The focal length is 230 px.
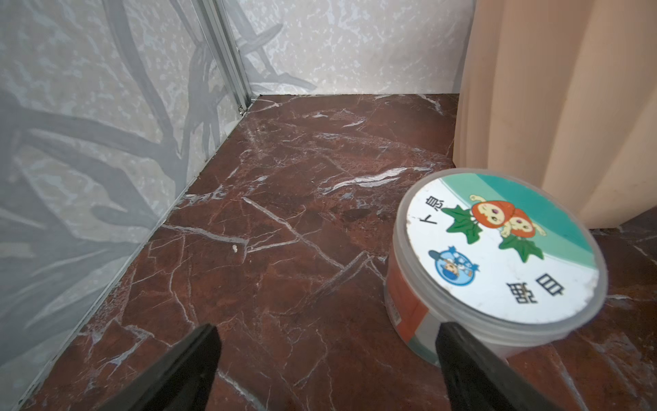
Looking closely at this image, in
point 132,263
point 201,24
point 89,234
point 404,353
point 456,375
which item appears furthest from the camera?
point 201,24

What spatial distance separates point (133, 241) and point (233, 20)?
1.132ft

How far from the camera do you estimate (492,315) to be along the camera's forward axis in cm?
8.5

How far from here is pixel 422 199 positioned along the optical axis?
0.122 metres

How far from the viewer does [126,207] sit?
0.276 meters

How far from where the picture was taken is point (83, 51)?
0.748 feet

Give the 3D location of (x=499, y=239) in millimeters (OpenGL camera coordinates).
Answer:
(78, -15, -104)

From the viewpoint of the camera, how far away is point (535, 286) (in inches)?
3.56

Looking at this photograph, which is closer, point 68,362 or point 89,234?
point 68,362

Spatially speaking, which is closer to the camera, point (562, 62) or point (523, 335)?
point (523, 335)

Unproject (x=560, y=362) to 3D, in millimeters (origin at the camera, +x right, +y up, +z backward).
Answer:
(145, -92, -142)

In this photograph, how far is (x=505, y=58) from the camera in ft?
0.470

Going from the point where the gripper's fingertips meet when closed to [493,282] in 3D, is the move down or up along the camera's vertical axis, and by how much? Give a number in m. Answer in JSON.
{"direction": "up", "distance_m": 0.021}

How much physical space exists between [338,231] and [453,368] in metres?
0.144

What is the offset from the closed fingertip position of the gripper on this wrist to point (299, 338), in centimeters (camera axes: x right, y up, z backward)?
(-2.0, -4.0, -7.1)

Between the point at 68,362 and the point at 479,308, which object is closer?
the point at 479,308

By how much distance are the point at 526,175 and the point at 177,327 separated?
0.287 metres

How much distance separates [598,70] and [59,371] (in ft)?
1.239

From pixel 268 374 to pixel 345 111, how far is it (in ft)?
1.040

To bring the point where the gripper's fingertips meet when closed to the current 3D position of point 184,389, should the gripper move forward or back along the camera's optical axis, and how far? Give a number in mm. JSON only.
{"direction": "back", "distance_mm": 18}

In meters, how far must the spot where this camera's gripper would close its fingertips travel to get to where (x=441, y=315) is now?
0.049

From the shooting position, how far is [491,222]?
0.110 metres

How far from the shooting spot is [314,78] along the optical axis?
0.412 metres

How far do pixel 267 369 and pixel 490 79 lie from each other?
0.241 m

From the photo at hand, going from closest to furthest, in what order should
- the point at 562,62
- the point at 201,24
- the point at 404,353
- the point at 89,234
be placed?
1. the point at 562,62
2. the point at 404,353
3. the point at 89,234
4. the point at 201,24

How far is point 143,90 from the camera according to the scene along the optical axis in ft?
0.937

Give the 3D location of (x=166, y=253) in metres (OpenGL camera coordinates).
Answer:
(-0.156, -0.045, -0.224)
